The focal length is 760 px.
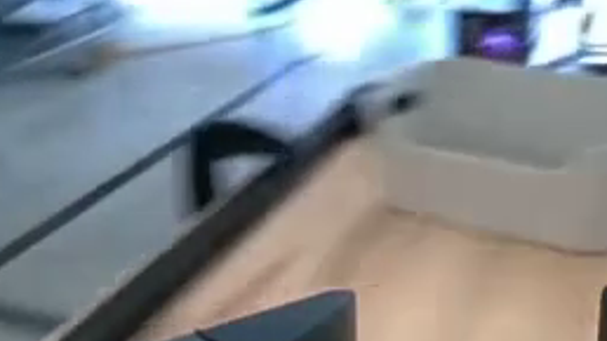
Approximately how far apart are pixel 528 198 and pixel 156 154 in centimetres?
231.1

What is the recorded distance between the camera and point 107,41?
368.8 cm

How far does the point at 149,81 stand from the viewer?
3.425 meters

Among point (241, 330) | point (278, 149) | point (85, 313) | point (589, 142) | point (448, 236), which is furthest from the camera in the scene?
point (278, 149)

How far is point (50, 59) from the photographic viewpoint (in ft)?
11.672

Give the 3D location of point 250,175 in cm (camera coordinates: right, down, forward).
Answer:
(-3.8, 0.4, 59.7)

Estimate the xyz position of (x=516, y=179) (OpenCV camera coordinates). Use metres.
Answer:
(0.139, 0.006, 0.485)

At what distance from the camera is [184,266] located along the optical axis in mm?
499

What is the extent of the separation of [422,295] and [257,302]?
10.0 centimetres

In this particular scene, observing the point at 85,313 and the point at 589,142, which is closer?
the point at 85,313

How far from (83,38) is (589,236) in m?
3.477

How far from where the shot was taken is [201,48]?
3.851 metres

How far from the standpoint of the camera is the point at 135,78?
3.467 metres

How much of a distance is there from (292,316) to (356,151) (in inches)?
22.37

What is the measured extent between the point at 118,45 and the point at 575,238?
3.445 m

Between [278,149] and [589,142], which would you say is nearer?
[589,142]

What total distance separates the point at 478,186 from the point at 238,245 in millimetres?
169

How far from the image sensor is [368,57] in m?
3.505

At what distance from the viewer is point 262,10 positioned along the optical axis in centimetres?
416.0

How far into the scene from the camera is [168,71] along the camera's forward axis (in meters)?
3.518

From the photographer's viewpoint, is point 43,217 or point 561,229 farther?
point 43,217

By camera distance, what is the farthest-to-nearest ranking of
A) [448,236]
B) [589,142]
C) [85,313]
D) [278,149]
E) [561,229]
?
[278,149]
[589,142]
[448,236]
[561,229]
[85,313]

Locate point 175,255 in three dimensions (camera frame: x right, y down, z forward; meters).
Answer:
(-0.080, 0.054, 0.499)
